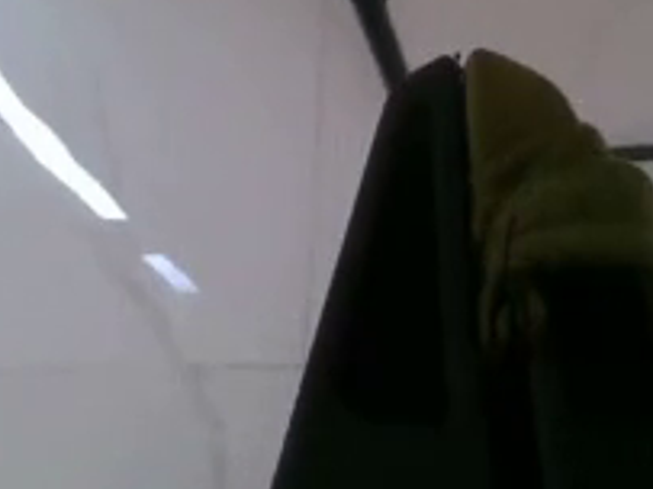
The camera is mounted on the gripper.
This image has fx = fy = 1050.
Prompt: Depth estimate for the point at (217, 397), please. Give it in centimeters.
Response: 120.1 cm.

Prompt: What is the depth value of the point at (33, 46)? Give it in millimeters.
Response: 1410 mm.

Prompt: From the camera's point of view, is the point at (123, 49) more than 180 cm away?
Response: No.

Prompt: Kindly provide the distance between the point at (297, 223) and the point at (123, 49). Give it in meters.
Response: 0.354 m.

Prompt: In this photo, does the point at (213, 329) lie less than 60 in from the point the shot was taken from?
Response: Yes.

